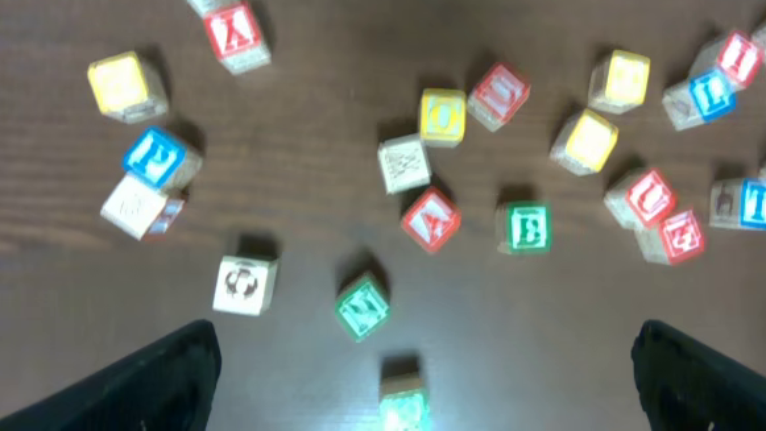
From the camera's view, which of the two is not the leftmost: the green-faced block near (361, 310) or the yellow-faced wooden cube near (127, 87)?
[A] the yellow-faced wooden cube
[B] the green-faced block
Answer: [B] the green-faced block
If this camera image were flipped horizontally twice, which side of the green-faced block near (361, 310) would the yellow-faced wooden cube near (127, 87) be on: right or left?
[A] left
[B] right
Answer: [A] left
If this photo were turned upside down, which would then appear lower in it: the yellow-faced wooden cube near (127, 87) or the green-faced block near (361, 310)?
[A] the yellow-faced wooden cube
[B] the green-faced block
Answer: [A] the yellow-faced wooden cube
